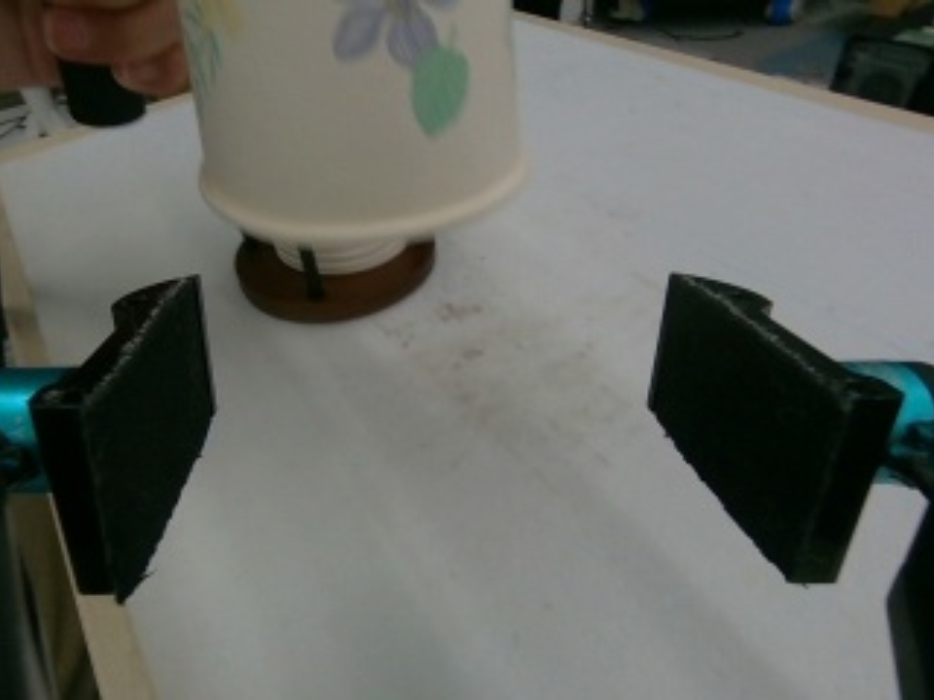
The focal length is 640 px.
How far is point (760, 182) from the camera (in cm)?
36.4
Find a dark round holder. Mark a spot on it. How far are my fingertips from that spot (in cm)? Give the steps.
Where the fingertips would meet: at (431, 386), depth: about 11.2 cm
Dark round holder: at (299, 296), depth: about 31.0 cm
Ahead = object depth - fingertip depth = 31.0 - 11.2 = 19.8 cm
Right of the fingertips: about -4.9 cm
Down from the fingertips: about -3.2 cm
Straight-line distance = sqrt(ahead^2 + right^2 + down^2) = sqrt(19.8^2 + (-4.9)^2 + (-3.2)^2) = 20.6 cm
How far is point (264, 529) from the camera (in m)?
0.226
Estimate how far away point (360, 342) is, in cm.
29.6
